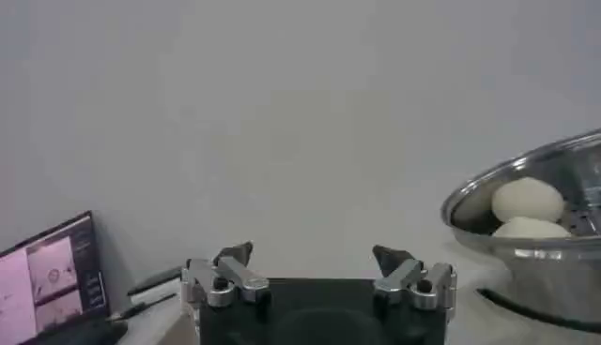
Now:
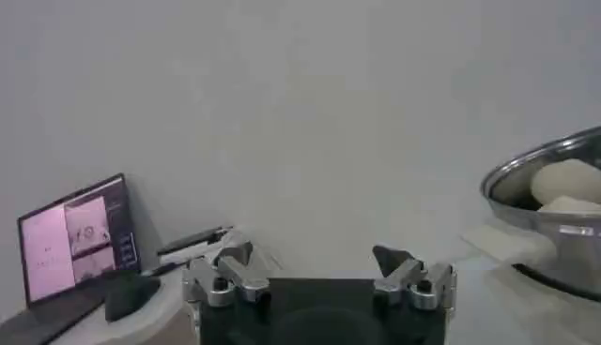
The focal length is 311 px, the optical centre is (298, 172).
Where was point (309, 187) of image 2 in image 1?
[283, 214]
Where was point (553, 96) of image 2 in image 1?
[509, 115]
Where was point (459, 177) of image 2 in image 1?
[430, 197]
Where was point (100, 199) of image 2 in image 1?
[67, 239]
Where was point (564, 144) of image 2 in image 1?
[520, 163]
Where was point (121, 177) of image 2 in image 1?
[89, 215]
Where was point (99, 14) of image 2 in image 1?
[63, 51]
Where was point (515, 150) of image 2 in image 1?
[479, 168]
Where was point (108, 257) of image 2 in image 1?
[74, 301]
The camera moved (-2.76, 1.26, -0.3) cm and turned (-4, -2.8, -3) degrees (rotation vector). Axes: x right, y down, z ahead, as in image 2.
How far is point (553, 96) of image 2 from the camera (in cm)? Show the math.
Same point in image 1: (509, 115)
Lens distortion: small
Without the rotation = (509, 115) rotated by (4, 2.8, 3) degrees = (539, 102)
Shift in x = 539 − 553 = -14 px
Pixels from centre = 539 − 298 = 241 px
Depth = (focal length × move right − pixels from centre × move ahead) ÷ shift = (311 × (-2.76) − 241 × (-0.3)) ÷ (-14) = (-858.36 − (-72.3)) ÷ (-14) = -786.06 ÷ (-14) = 56.1 cm
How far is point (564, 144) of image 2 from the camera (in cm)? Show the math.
Same point in image 1: (520, 163)
Lens distortion: small
Without the rotation = (520, 163) rotated by (4, 2.8, 3) degrees = (545, 153)
Shift in x = 545 − 564 = -19 px
Pixels from centre = 545 − 298 = 247 px
Depth = (focal length × move right − pixels from centre × move ahead) ÷ shift = (311 × (-2.76) − 247 × (-0.3)) ÷ (-19) = (-858.36 − (-74.1)) ÷ (-19) = -784.26 ÷ (-19) = 41.3 cm
